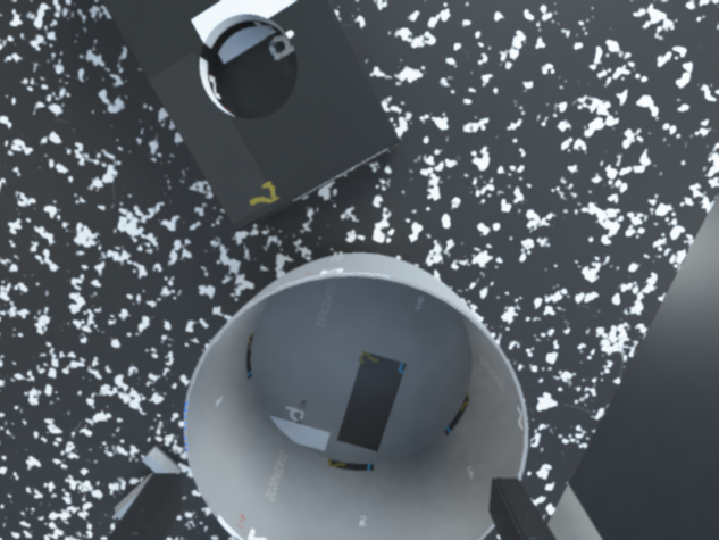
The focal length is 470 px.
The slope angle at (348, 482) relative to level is 82°.
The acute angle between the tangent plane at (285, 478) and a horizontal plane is 85°.
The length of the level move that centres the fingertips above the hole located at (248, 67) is 13.3 cm.
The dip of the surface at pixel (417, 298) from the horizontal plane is 0°.
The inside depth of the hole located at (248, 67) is 1.6 cm.
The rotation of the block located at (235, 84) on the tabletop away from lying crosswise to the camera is 62°.
